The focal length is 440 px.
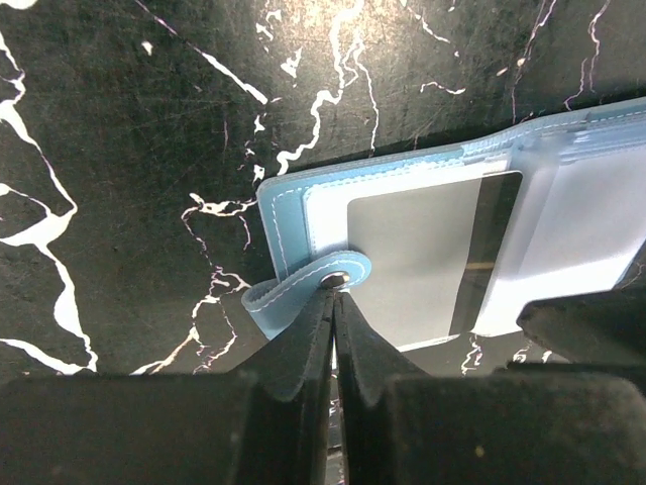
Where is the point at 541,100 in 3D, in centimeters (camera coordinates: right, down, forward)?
(6.3, -4.1, 12.3)

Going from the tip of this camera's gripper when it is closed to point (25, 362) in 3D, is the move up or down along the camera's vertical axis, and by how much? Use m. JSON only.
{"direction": "down", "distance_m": 0.020}

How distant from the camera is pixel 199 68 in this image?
9.3cm

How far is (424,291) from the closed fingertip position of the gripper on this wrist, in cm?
3.6

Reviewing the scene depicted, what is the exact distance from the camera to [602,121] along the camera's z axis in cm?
12.8

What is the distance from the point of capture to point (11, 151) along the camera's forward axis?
0.311 ft

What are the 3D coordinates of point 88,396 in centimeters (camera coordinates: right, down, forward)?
(-1.8, 1.2, 3.3)

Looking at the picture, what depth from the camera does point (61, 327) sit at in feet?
0.445

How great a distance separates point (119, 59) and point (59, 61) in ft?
0.036

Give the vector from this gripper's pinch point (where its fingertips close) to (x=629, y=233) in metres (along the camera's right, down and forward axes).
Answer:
(0.112, -0.022, 0.009)

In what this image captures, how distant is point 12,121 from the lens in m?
0.091

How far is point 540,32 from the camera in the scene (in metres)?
0.108

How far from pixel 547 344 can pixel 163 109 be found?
138 millimetres

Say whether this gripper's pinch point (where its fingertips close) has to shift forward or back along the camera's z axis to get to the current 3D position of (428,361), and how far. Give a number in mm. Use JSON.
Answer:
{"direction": "forward", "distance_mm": 72}

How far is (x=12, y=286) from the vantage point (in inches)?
4.72

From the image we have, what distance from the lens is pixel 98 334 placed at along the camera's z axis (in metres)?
0.143

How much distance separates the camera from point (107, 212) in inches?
4.40

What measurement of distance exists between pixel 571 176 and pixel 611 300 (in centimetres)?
3.9

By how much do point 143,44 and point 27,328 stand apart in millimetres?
95

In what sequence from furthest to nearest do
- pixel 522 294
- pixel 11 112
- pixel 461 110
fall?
pixel 522 294
pixel 461 110
pixel 11 112

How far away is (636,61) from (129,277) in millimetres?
160

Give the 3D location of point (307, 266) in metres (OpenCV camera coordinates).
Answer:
(-0.005, 0.007, 0.136)

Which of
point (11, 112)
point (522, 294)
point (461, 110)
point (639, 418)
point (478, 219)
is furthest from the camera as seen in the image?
point (522, 294)

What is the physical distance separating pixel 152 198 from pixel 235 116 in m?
0.031

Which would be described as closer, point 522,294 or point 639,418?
point 639,418

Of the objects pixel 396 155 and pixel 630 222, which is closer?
pixel 396 155
